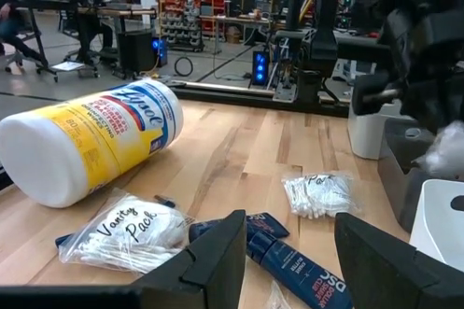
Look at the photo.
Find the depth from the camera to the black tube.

265 millimetres

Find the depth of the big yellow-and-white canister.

314 millimetres

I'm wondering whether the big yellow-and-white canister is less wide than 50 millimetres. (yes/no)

No

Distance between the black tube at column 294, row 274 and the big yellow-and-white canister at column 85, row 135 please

254 millimetres

